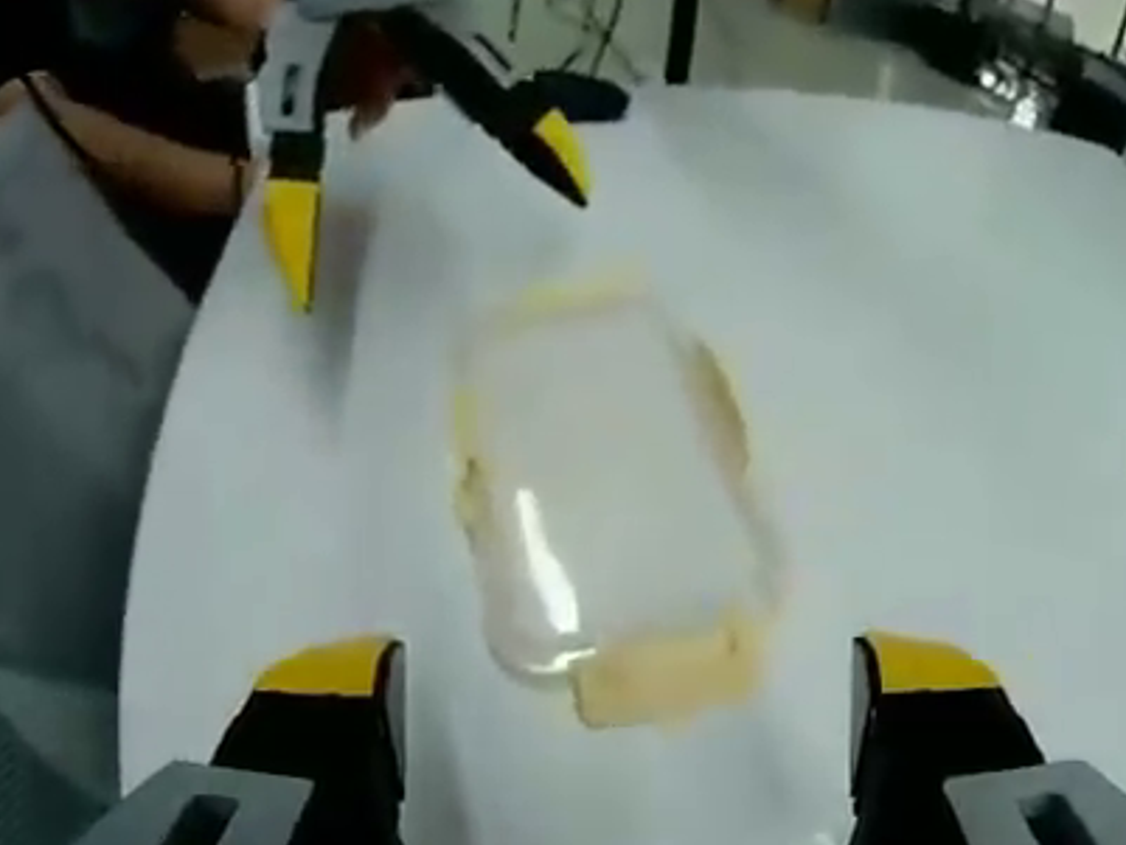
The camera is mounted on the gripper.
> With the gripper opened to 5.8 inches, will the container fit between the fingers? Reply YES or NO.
YES
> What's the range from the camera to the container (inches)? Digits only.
8.9
